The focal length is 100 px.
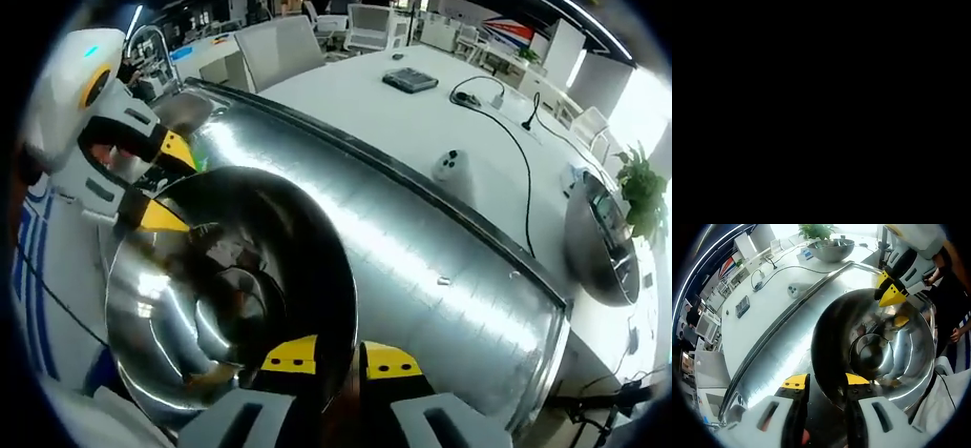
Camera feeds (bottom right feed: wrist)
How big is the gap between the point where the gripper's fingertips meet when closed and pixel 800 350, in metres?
0.11

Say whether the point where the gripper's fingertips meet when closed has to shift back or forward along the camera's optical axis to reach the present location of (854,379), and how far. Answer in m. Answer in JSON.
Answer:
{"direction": "back", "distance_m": 0.033}

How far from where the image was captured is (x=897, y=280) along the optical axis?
4.00 inches

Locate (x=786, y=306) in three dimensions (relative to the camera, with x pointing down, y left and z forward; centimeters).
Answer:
(-9.5, 14.9, 35.5)

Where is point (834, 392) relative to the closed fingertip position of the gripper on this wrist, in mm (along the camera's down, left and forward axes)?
(19, -14, -30)

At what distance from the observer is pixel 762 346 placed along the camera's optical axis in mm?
241

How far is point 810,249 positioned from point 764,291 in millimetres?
346

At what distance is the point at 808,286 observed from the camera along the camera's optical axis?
341 millimetres

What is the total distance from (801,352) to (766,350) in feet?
0.36

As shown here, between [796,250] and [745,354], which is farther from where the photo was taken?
[796,250]

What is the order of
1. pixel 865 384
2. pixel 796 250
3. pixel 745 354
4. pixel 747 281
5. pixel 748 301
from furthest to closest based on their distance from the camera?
pixel 796 250 > pixel 747 281 > pixel 748 301 > pixel 745 354 > pixel 865 384

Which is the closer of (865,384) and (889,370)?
(865,384)

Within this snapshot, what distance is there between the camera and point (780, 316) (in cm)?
26.8

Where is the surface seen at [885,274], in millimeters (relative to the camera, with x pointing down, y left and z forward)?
(-101, -110, 131)

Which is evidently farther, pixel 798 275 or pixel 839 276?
pixel 798 275

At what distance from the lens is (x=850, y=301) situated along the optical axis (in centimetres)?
15.0

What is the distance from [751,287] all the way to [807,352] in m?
0.76

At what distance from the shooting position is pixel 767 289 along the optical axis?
0.47m

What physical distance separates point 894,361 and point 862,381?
0.363 feet

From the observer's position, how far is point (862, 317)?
0.16 m

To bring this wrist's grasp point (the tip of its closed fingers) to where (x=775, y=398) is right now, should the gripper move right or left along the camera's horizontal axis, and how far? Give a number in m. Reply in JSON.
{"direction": "left", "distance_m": 0.034}

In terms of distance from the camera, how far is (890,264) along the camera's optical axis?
0.12 meters

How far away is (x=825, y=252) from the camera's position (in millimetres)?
368

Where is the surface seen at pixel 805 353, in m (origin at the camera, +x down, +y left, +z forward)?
(0.051, 0.043, 0.212)

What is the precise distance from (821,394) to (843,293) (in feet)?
0.89

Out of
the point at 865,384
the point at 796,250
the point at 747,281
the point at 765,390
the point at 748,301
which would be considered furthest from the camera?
the point at 796,250

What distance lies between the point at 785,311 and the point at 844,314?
19.4 cm
